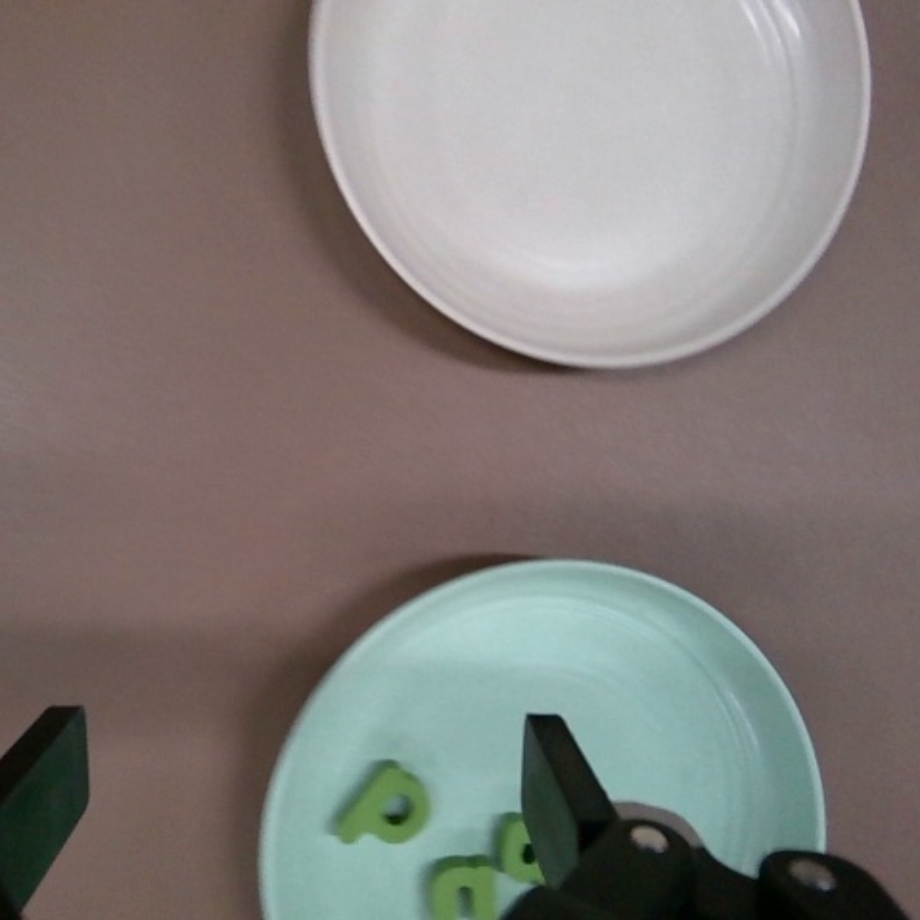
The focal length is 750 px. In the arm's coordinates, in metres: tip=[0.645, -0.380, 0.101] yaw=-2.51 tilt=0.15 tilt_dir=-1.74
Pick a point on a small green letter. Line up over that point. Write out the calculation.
Small green letter: at (391, 809)
Where the gripper would land: (294, 647)
Gap right in the picture ≈ 0.034 m
Gap up in the picture ≈ -0.059 m
Picture right, in the arm's axes = (cos(yaw), sin(yaw)) = (cos(-2.51), sin(-2.51)) = (-0.807, -0.590)
Picture up, in the arm's axes = (-sin(yaw), cos(yaw)) = (0.590, -0.807)
Move = gap right × picture right + gap up × picture up = 0.034 × (-0.807, -0.590) + (-0.059) × (0.590, -0.807) = (-0.062, 0.028) m
Target = tip + move = (0.645, -0.380) + (-0.062, 0.028) = (0.583, -0.352) m
Distance to move = √((-0.062)² + 0.028²) = 0.068 m
Lined up already (within 0.02 m)? 0.068 ≥ 0.02, so no
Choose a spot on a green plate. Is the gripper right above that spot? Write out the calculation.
Green plate: at (685, 719)
Where the gripper would land: (294, 647)
Gap right in the picture ≈ 0.144 m
Gap up in the picture ≈ -0.032 m
Picture right, in the arm's axes = (cos(yaw), sin(yaw)) = (cos(-2.51), sin(-2.51)) = (-0.807, -0.590)
Picture up, in the arm's axes = (-sin(yaw), cos(yaw)) = (0.590, -0.807)
Move = gap right × picture right + gap up × picture up = 0.144 × (-0.807, -0.590) + (-0.032) × (0.590, -0.807) = (-0.135, -0.059) m
Target = tip + move = (0.645, -0.380) + (-0.135, -0.059) = (0.510, -0.439) m
Distance to move = √((-0.135)² + (-0.059)²) = 0.147 m
Lined up (within 0.02 m)? 0.147 ≥ 0.02, so no
